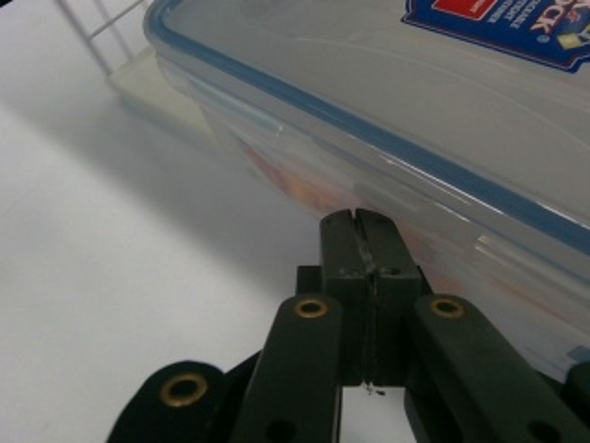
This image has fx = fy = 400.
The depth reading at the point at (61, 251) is 0.192 metres.
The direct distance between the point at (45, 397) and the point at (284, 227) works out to 0.113 metres.
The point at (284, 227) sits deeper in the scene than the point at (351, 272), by 0.097 metres.
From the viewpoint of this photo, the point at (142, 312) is 0.169 metres away.
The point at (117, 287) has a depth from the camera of 0.177 metres.
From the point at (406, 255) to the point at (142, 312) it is 0.125 metres.
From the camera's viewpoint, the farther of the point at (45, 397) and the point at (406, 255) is the point at (45, 397).
